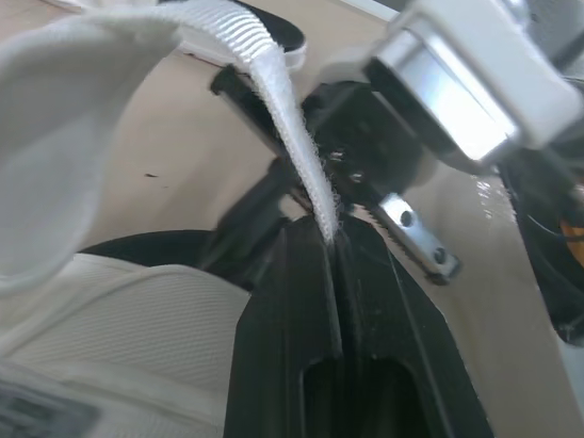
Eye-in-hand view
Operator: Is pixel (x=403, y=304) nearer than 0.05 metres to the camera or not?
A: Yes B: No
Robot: B
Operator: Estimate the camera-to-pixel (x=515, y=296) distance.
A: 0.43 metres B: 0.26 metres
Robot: B
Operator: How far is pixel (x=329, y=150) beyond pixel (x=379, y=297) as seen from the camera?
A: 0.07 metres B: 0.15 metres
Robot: A
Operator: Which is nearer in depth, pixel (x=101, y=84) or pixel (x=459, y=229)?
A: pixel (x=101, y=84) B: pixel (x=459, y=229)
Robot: A
